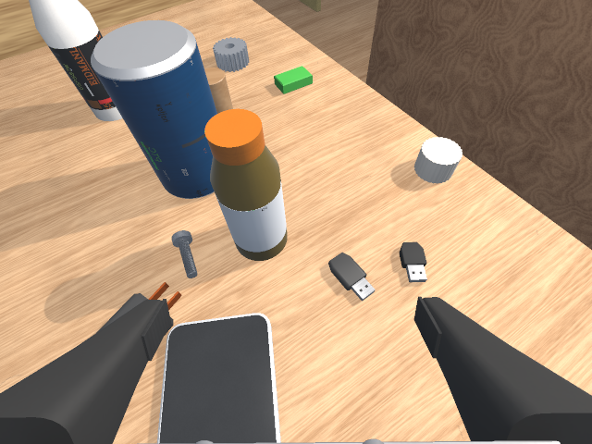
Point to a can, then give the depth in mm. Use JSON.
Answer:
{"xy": [161, 100], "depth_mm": 201}

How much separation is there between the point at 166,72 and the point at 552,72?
1.952ft

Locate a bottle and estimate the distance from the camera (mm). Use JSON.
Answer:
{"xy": [247, 183], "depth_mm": 179}

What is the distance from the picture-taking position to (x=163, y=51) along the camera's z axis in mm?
195

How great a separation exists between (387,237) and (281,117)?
0.572 ft

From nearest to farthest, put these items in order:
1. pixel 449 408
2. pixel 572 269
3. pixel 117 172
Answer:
pixel 449 408
pixel 572 269
pixel 117 172

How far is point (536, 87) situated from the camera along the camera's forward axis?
1.761ft

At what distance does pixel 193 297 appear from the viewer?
0.236 m

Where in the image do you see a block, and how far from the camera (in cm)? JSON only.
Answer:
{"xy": [293, 80], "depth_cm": 35.9}

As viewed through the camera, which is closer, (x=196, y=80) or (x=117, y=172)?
(x=196, y=80)

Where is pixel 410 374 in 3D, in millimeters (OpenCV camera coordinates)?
(72, 96, 203)

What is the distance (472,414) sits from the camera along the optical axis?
0.086 meters

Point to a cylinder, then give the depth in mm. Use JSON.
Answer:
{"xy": [218, 89], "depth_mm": 312}

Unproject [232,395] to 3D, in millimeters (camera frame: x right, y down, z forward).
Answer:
(-38, 104, 193)

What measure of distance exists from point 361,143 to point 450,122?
0.507m

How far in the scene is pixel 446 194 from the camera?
27.9cm

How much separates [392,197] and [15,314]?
0.306 meters

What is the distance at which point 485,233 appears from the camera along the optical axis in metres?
0.256

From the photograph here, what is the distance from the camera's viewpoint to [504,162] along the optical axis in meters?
0.651

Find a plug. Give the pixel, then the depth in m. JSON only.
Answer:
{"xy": [351, 276], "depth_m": 0.231}

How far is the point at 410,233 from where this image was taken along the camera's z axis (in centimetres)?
25.9

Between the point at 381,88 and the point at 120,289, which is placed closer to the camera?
the point at 120,289

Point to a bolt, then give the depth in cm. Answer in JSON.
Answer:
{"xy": [186, 252], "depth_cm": 24.5}
